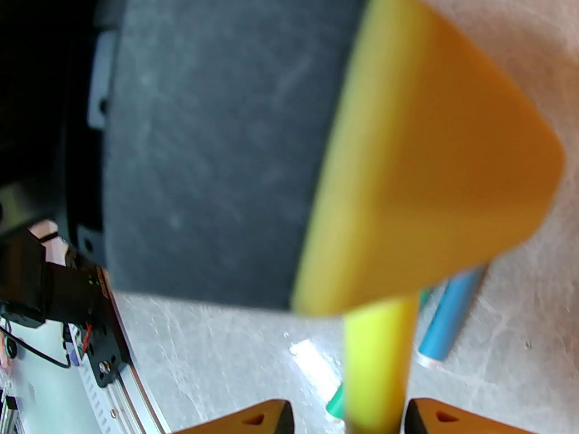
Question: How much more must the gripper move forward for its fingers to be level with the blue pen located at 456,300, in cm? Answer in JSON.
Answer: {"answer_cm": 8.9}

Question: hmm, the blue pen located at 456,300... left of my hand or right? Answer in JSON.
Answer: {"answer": "right"}

